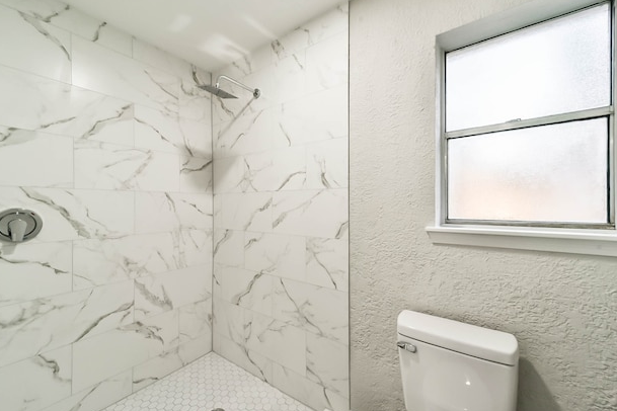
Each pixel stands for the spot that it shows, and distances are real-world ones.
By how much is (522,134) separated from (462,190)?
310mm

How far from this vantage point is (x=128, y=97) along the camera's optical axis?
154 cm

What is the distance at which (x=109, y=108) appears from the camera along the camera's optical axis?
147 cm

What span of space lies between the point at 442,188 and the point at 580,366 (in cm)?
75

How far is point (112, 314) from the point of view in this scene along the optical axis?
1.48 meters

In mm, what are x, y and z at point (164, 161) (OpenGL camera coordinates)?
(-978, 301, -1713)

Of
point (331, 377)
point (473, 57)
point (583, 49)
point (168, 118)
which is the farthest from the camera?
point (168, 118)

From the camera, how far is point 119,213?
1513 mm

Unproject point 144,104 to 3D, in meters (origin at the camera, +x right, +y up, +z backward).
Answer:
(-1.06, 0.65, -1.62)

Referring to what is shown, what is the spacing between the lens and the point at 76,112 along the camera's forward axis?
4.44 feet

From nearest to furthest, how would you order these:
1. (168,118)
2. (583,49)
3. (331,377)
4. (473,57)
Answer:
1. (583,49)
2. (473,57)
3. (331,377)
4. (168,118)

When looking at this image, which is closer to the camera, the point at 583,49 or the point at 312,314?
the point at 583,49

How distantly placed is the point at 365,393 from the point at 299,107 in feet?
5.16

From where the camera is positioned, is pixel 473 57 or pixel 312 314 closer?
pixel 473 57

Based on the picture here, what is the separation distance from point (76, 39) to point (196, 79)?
0.68 metres

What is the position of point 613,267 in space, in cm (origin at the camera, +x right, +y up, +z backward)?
(97, -20, -79)

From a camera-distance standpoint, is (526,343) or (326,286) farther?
(326,286)

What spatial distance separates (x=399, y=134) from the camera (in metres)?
1.16

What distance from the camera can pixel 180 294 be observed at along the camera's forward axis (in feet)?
5.91

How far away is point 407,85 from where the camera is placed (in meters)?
1.14

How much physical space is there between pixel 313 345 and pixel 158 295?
1069 mm

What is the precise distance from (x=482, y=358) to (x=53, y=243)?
198 cm

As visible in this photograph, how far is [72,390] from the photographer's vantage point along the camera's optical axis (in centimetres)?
134
